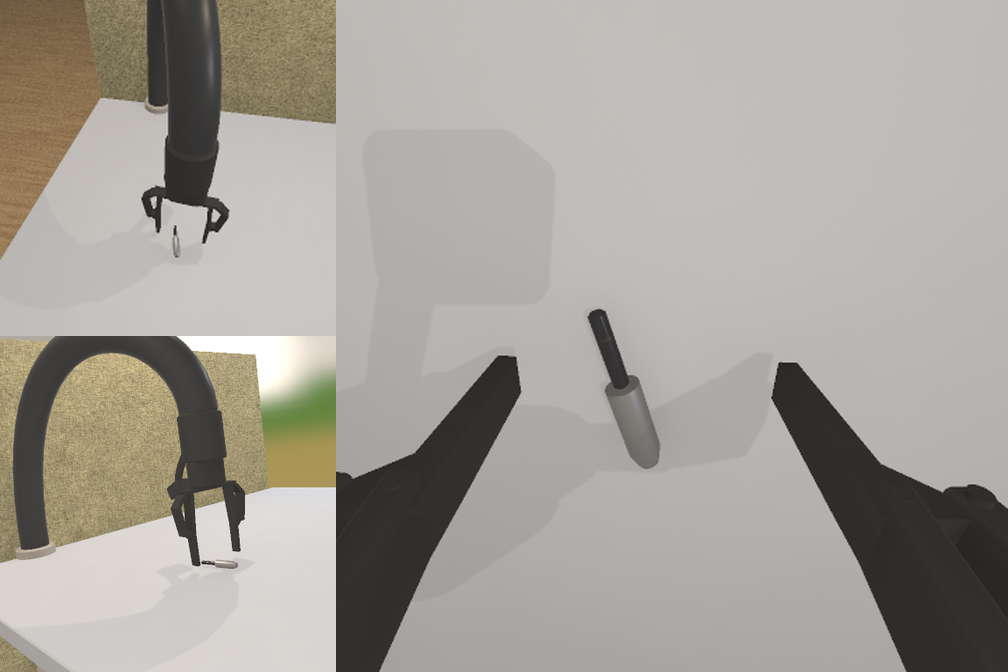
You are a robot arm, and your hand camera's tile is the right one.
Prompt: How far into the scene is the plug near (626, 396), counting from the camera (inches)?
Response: about 5.1 in

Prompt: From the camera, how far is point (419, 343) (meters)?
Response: about 0.128 m

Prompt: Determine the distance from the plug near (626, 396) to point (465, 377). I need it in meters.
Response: about 0.064 m

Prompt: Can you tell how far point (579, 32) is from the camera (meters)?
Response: about 0.094 m

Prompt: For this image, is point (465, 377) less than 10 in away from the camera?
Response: yep

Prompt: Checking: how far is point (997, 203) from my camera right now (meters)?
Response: about 0.121 m

